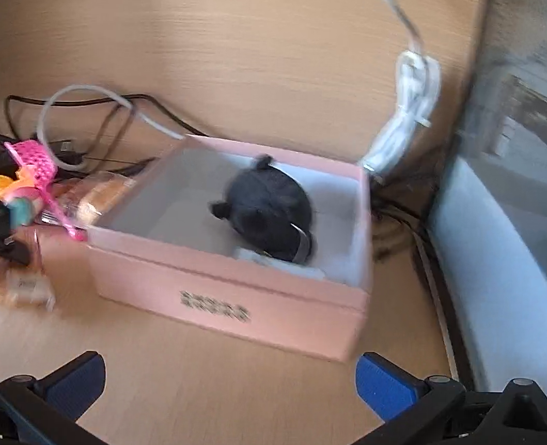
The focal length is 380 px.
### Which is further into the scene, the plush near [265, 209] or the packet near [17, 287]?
the plush

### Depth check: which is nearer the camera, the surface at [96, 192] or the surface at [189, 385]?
the surface at [189, 385]

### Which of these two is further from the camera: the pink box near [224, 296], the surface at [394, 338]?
the surface at [394, 338]

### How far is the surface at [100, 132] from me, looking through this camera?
43.3 cm

